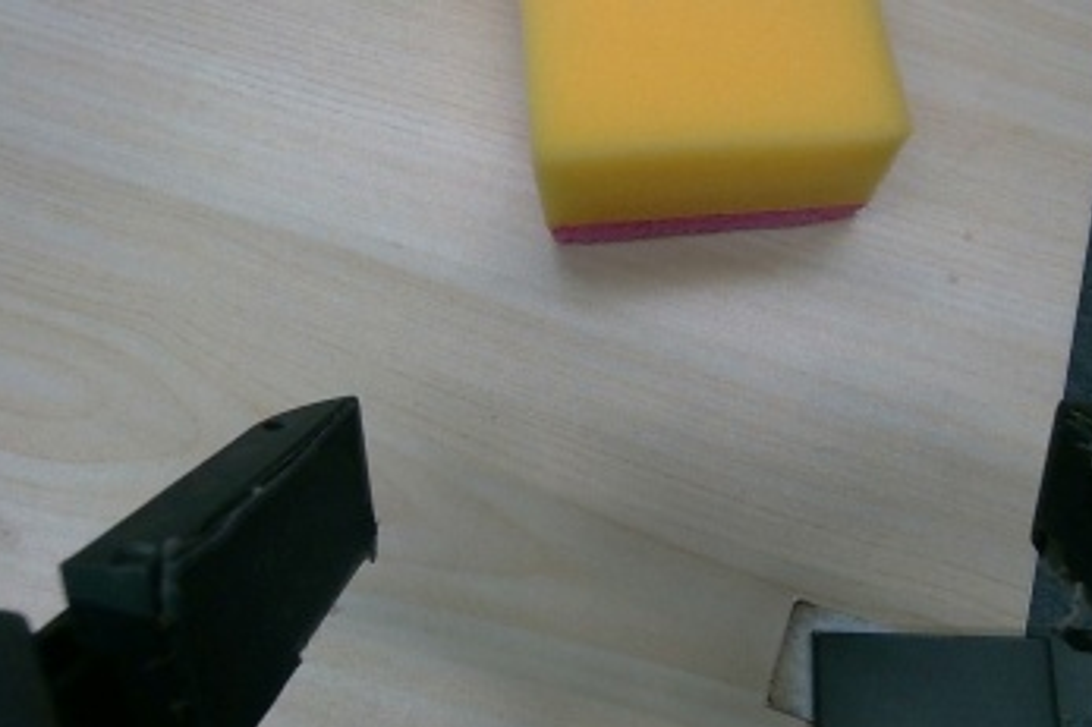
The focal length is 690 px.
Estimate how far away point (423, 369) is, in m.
0.14
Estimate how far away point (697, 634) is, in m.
0.13
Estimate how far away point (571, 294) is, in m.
0.15
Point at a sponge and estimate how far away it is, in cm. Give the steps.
Pixel: (722, 121)
Edge pixels: (533, 121), (907, 121)
Size in pixels = 907 - 533 = 374 px
Physical size ≈ 6.8 cm
Distance from the camera = focal length × physical size / size in pixels = 690 × 6.8 / 374 = 12.5 cm
